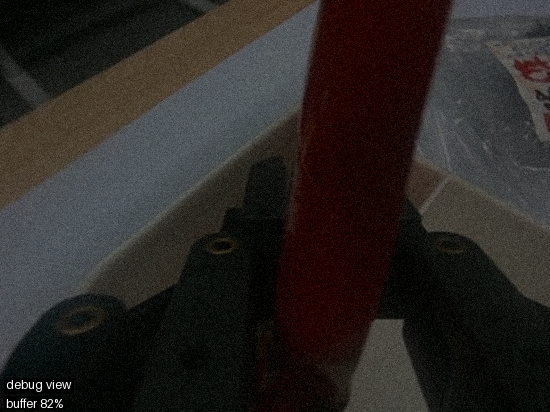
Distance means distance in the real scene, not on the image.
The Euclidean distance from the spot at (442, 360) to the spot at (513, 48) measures 26.2 centimeters.
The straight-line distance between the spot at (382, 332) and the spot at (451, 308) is 11.4 centimeters.
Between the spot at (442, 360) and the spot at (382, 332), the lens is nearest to the spot at (442, 360).
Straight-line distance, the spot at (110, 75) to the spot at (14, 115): 121.7 centimeters.
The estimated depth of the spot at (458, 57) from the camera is 25.0 centimeters.
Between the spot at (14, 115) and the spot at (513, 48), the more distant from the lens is the spot at (14, 115).
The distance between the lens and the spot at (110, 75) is 32.3 centimeters.
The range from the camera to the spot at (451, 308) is 6.2 centimeters.
